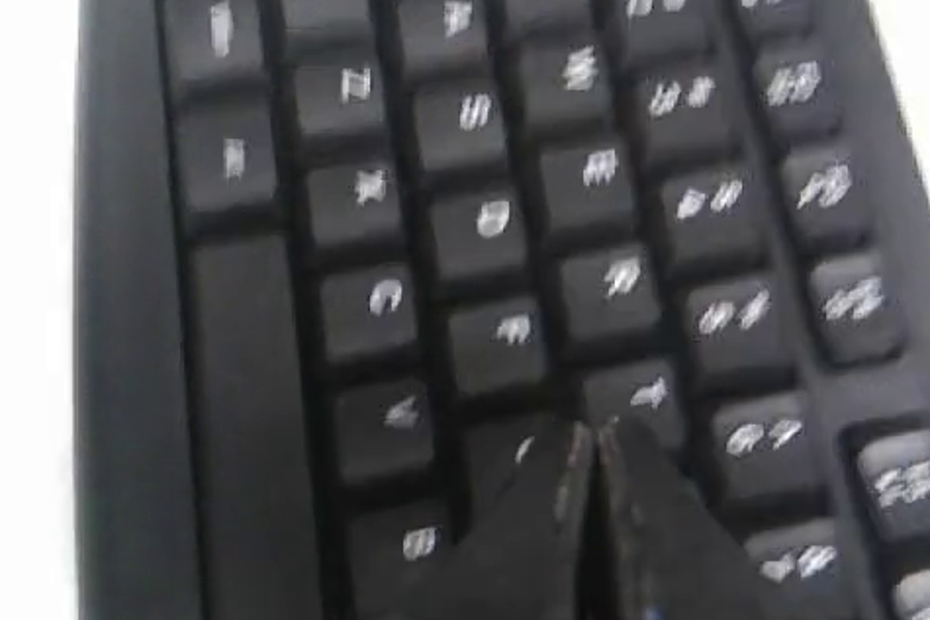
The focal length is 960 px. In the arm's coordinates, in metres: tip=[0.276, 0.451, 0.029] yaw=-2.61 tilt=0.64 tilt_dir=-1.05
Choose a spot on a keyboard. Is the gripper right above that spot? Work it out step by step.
Keyboard: at (480, 139)
Where the gripper would land: (586, 544)
Error right in the image ≈ -0.019 m
Error up in the image ≈ 0.063 m
Image right, in the arm's axes = (cos(yaw), sin(yaw)) = (cos(-2.61), sin(-2.61)) = (-0.862, -0.507)
Image up, in the arm's axes = (-sin(yaw), cos(yaw)) = (0.507, -0.862)
Move = error right · image right + error up · image up = -0.019 · (-0.862, -0.507) + 0.063 · (0.507, -0.862) = (0.048, -0.045) m
New position = tip + move = (0.276, 0.451) + (0.048, -0.045) = (0.324, 0.406) m
Distance to move = √(0.048² + (-0.045)²) = 0.066 m
Lined up (within 0.02 m)? 0.066 ≥ 0.02, so no
